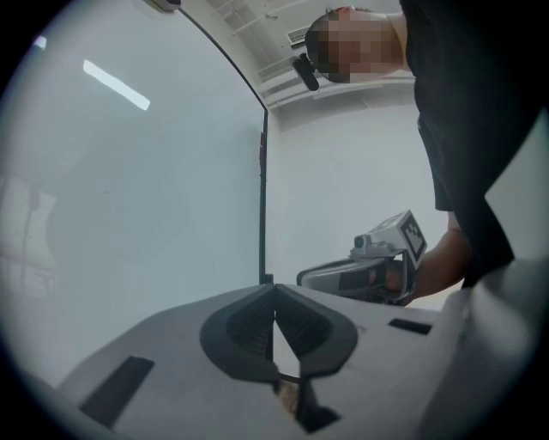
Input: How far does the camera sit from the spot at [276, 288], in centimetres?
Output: about 10.1 centimetres
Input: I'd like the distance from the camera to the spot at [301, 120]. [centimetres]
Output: about 131.4 centimetres
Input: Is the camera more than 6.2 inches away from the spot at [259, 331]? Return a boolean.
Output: false
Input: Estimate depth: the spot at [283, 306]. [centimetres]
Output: about 9.3 centimetres
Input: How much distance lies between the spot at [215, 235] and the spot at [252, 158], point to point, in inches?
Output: about 8.5 inches
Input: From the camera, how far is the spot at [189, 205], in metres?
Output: about 0.152 metres
